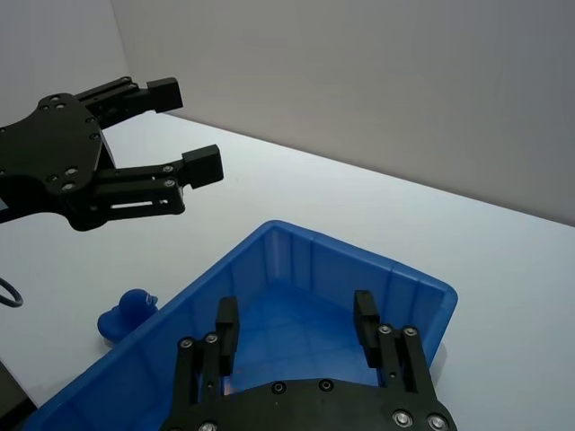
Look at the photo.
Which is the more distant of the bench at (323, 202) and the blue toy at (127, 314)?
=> The bench, it's more distant.
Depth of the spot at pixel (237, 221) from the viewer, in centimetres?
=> Approximately 47.4 cm.
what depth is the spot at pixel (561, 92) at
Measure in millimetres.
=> 383 mm.
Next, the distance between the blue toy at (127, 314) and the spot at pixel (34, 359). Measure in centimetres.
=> It's about 10.0 cm.
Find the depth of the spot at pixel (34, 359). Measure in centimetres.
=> It's about 32.1 cm away.
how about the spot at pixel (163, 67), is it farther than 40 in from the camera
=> nope
